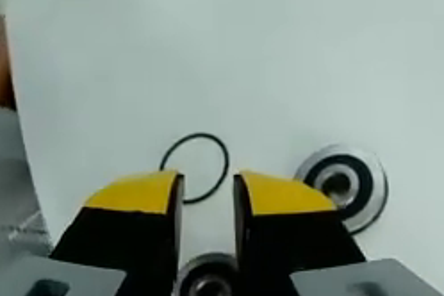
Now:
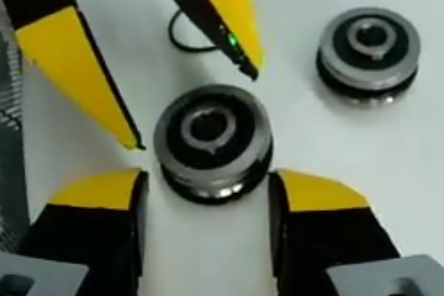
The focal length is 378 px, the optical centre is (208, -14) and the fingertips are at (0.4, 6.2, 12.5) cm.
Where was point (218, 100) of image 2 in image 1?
[216, 272]
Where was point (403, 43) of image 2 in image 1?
[369, 185]
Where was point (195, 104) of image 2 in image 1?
[198, 274]
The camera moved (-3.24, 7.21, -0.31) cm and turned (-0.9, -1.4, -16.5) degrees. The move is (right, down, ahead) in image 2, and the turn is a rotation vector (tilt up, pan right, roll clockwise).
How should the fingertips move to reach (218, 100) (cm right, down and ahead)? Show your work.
Same point in image 1: (216, 272)
Lens distortion: too large to triangulate
Estimated depth ≈ 13.2 cm
Right of the camera = (x − centre x) × depth ÷ focal length = (218 − 208) × 13.2 ÷ 378 = 0.3 cm
Down from the camera = (y − centre y) × depth ÷ focal length = (100 − (-14)) × 13.2 ÷ 378 = 4.0 cm
Offset = (right, down, depth) − fingertips = (0.3, 4.0, 13.2) − (0.4, 6.2, 12.5) = (-0.1, -2.2, 0.7) cm
If I closed now, would that point be between the fingertips? no
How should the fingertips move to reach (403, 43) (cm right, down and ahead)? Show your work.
Same point in image 1: (369, 185)
Lens distortion: too large to triangulate
Estimated depth ≈ 13.1 cm
Right of the camera ≈ 7.6 cm
Down from the camera ≈ 2.2 cm
Offset = (right, down, depth) − fingertips = (7.6, 2.2, 13.1) − (0.4, 6.2, 12.5) = (7.2, -4.0, 0.6) cm
If I closed now, would that point be between the fingertips? no
